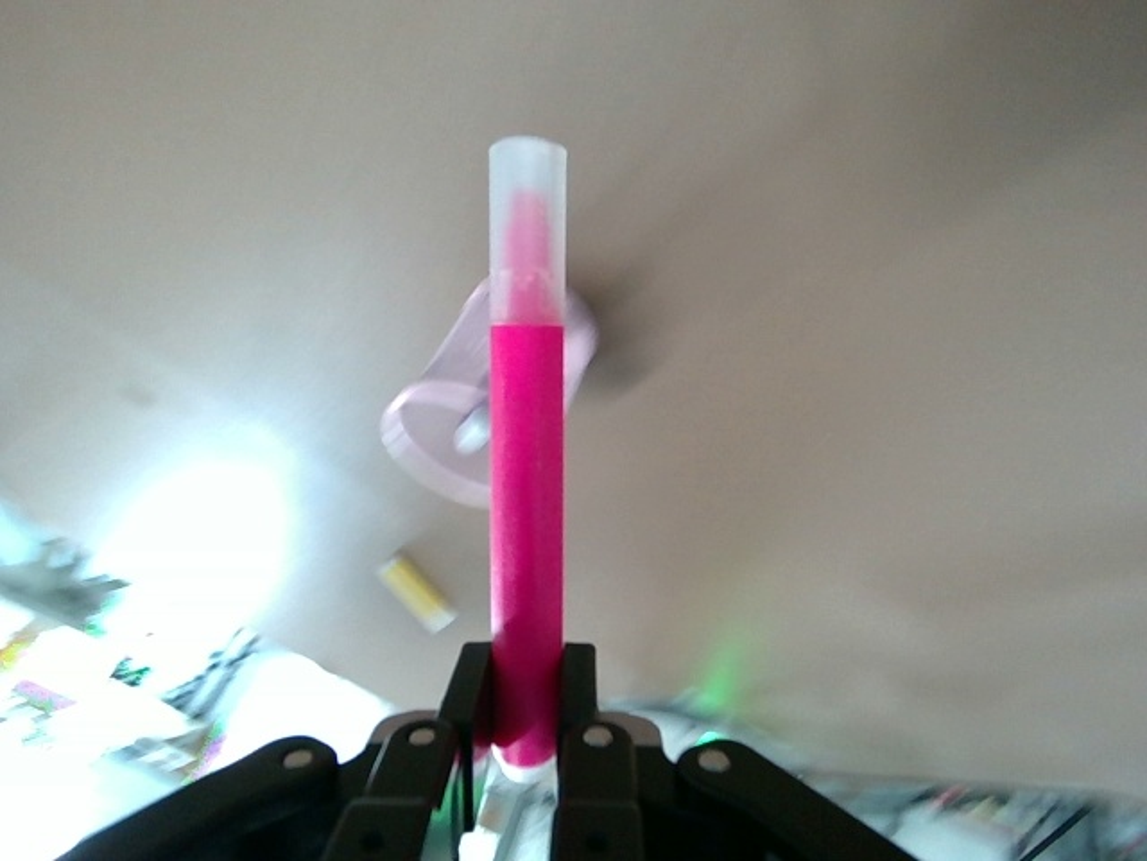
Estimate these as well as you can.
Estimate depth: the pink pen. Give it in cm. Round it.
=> about 13 centimetres
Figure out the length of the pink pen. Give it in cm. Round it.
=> about 13 centimetres
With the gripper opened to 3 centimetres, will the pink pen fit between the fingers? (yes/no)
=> yes
